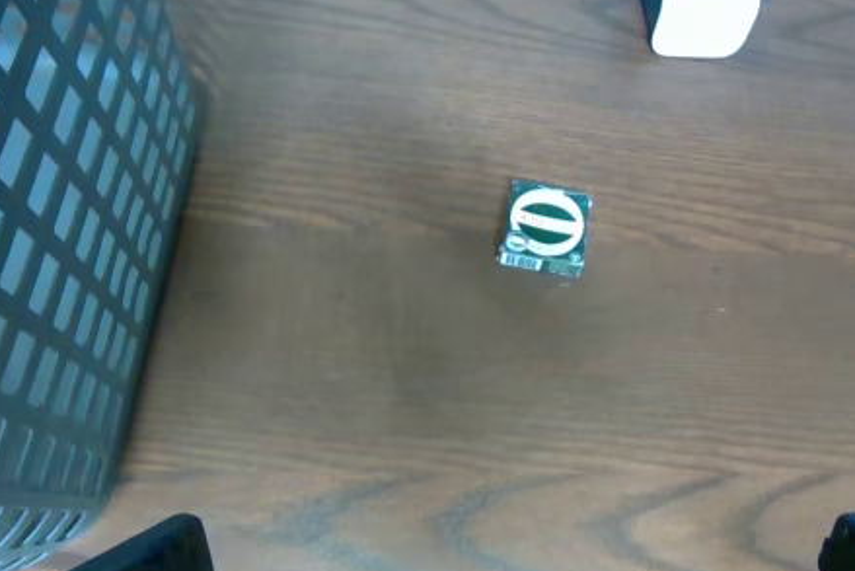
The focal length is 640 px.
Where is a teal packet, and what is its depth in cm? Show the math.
Location: (542, 248)
Edges: (539, 272), (554, 186)
Span in the image = sqrt((554 - 539)^2 + (272 - 186)^2) = 87 px
Physical span: about 6.9 cm
Distance = focal length * physical span / span in the image = 640 * 6.9 / 87 = 50.8 cm
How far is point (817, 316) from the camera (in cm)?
51.4
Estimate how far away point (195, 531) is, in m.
0.09
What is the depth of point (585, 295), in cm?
49.3
